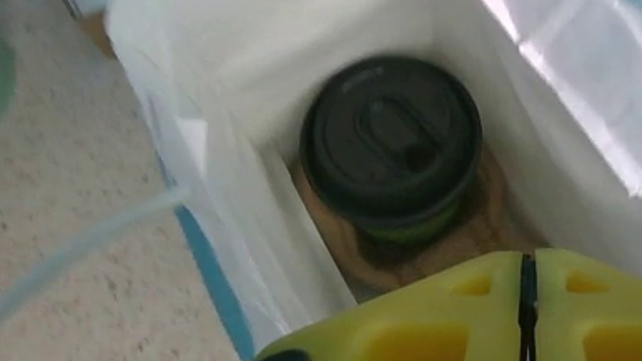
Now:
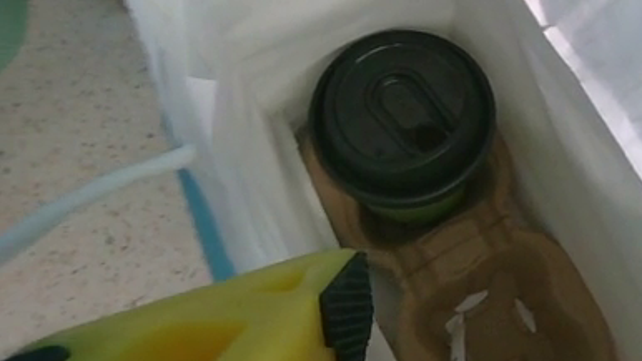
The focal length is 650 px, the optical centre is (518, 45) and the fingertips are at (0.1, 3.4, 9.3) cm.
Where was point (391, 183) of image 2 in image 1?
[386, 206]
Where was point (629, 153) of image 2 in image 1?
[608, 157]
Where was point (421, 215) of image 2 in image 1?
[418, 234]
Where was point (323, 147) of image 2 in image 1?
[316, 175]
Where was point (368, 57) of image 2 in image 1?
[353, 85]
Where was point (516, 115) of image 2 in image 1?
[502, 128]
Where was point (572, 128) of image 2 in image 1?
[555, 137]
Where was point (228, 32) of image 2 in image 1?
[215, 72]
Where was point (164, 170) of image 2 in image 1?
[163, 210]
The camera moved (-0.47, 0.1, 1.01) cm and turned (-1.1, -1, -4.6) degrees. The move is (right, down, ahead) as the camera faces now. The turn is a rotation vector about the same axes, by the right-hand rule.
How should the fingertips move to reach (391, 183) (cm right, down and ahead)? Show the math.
In image 1: (386, 206)
Lens distortion: small
Corrected for the turn = (386, 206) rotated by (1.1, 1, 4.6) degrees = (386, 182)
Disparity in x = 386 - 391 = -5 px, too small to triangulate
Estimated depth ≈ 29.0 cm
Right of the camera = (x - centre x) × depth / focal length = (391 - 518) × 29.0 / 650 = -5.7 cm
Down from the camera = (y - centre y) × depth / focal length = (183 - 45) × 29.0 / 650 = 6.2 cm
Offset = (right, down, depth) - fingertips = (-5.7, 6.2, 29.0) - (0.1, 3.4, 9.3) = (-5.8, 2.8, 19.7) cm
Would the fingertips close on that exact spot? no
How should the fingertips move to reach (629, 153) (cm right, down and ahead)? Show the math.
In image 1: (608, 157)
Lens distortion: small
Corrected for the turn = (608, 157) rotated by (1.1, 1, 4.6) degrees = (610, 152)
Disparity in x = 610 - 629 = -19 px
Pixels from centre = 610 - 518 = 92 px
Depth = (focal length × move right - pixels from centre × move ahead) / disparity = (650 × (-0.47) - 92 × 1.01) / (-19) = (-305.5 - 92.92) / (-19) = -398.42 / (-19) = 21.0 cm
Right of the camera = (x - centre x) × depth / focal length = (629 - 518) × 21.0 / 650 = 3.6 cm
Down from the camera = (y - centre y) × depth / focal length = (153 - 45) × 21.0 / 650 = 3.5 cm
Offset = (right, down, depth) - fingertips = (3.6, 3.5, 21.0) - (0.1, 3.4, 9.3) = (3.5, 0.1, 11.7) cm
Would the fingertips close on that exact spot? no
